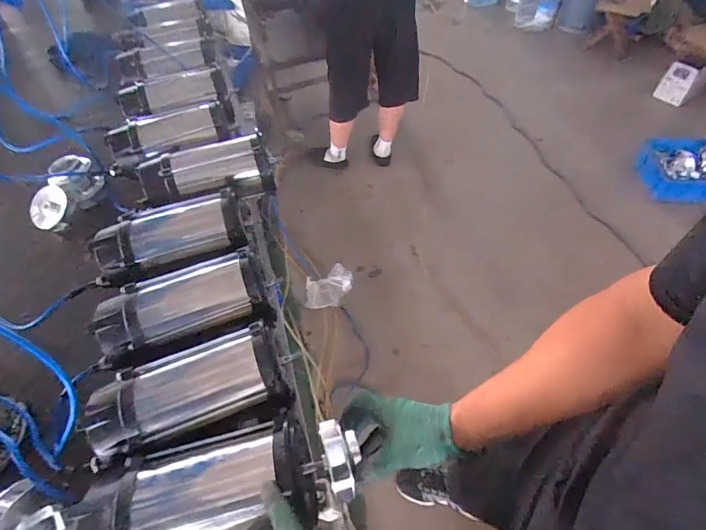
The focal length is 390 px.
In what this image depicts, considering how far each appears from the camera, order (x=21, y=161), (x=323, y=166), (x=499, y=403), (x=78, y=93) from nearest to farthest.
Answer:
(x=499, y=403) → (x=21, y=161) → (x=78, y=93) → (x=323, y=166)

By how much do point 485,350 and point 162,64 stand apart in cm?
143.2

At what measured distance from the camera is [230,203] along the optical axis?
72.1 centimetres

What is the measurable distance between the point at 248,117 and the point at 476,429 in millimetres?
2213

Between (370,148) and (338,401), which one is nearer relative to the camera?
(338,401)

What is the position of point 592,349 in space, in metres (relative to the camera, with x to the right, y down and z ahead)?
(0.236, 0.083, 0.388)

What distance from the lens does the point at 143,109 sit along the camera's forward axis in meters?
0.959

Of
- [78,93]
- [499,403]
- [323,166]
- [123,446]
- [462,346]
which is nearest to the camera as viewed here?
[499,403]

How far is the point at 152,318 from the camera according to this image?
24.26 inches

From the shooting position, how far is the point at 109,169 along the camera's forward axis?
903mm

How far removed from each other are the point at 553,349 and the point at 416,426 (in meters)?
0.177

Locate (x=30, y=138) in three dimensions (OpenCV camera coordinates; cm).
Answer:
(-79.6, -31.2, 97.0)

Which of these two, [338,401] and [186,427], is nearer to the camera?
[186,427]

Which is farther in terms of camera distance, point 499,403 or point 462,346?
point 462,346

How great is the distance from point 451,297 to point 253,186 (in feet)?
3.787

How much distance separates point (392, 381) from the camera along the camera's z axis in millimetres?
1501

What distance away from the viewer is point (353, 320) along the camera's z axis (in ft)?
5.301

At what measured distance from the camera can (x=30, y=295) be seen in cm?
77.5

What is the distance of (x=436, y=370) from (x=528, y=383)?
1136 mm

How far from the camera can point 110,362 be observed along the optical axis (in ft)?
2.001

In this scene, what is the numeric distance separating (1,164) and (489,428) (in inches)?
49.15

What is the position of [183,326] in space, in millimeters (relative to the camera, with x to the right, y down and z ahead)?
(-265, 96, 616)

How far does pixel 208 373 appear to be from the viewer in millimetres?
547
